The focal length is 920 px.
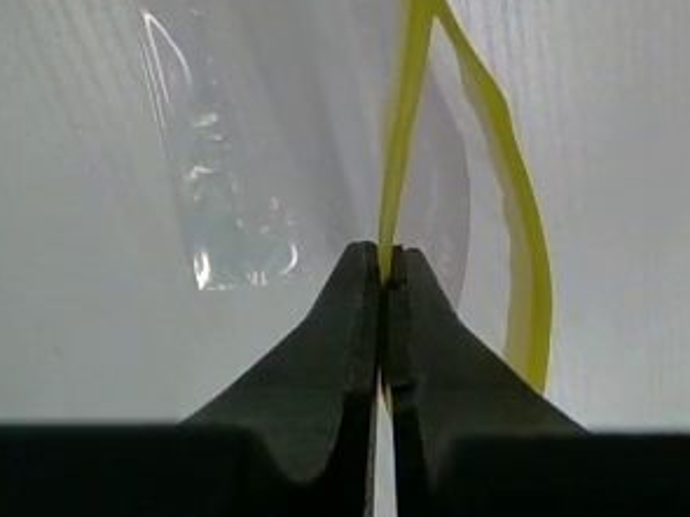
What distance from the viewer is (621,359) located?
1.026 ft

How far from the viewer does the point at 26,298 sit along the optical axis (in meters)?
0.28

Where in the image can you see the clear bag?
[239,47]

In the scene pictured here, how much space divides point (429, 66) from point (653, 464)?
22.4cm

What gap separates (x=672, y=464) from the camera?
33 mm

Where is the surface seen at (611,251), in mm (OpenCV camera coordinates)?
(85, -2, 287)

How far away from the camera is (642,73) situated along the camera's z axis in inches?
10.00

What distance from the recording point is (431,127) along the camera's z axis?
10.20 inches

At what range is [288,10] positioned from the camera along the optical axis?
9.26 inches

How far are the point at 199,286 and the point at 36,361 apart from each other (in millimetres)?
57

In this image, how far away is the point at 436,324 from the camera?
0.11 meters

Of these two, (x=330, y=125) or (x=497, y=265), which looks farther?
(x=497, y=265)

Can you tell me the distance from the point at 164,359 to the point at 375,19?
0.13m

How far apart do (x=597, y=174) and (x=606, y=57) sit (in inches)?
1.49

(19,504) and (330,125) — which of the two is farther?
(330,125)

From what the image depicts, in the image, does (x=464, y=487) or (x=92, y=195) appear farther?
(x=92, y=195)

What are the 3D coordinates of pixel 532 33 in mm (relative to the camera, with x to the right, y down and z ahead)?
(52, -62, 245)

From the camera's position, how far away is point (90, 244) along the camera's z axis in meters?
0.27
